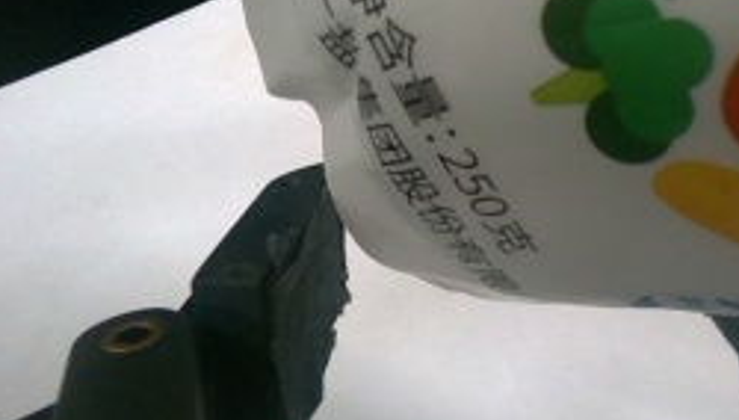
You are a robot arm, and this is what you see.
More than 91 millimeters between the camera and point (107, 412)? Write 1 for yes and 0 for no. 0
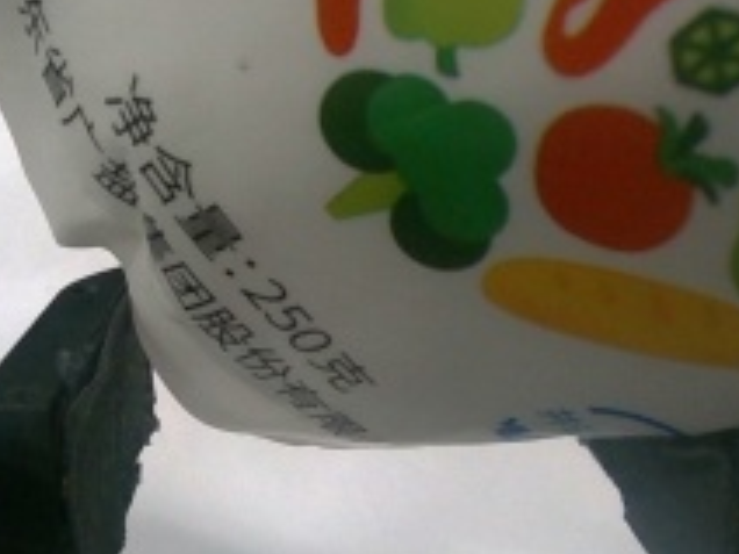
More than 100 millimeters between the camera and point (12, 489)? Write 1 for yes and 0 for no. 0
